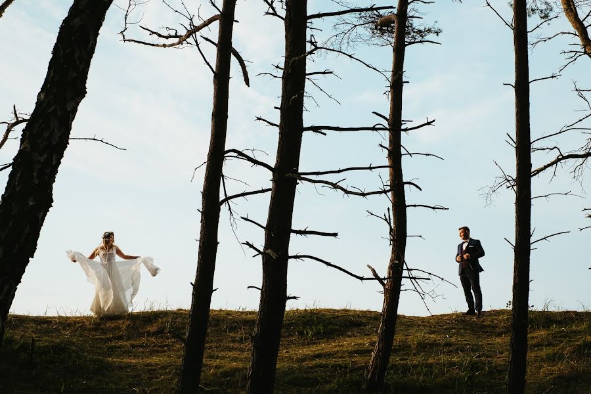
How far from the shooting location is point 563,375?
33.0ft

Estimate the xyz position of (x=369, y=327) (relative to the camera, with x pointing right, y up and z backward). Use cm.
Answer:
(168, -297, -1362)

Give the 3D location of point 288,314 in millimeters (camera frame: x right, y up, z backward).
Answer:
(-164, -2784, -14211)

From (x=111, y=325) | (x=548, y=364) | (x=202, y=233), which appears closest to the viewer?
(x=202, y=233)

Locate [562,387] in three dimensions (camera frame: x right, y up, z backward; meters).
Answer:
(4.32, -3.09, -9.69)

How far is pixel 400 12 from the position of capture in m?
10.2

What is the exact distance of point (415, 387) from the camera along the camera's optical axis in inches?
376

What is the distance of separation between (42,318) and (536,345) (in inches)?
433

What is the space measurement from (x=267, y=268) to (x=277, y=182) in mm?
899

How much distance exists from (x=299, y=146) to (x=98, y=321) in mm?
9355

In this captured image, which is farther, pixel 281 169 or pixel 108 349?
pixel 108 349

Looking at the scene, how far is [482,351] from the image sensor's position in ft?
37.6

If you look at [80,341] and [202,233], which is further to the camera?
[80,341]

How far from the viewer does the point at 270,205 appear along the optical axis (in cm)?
632

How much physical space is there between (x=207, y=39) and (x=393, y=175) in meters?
3.64

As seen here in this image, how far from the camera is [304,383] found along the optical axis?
976 centimetres

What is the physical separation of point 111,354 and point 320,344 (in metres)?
4.14

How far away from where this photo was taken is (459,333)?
1308 centimetres

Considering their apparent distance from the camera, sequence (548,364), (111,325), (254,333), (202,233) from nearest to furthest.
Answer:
1. (254,333)
2. (202,233)
3. (548,364)
4. (111,325)

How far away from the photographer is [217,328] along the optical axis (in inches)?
526

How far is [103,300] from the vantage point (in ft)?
46.2

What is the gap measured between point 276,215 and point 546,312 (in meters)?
10.5

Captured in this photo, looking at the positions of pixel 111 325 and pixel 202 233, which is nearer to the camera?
pixel 202 233
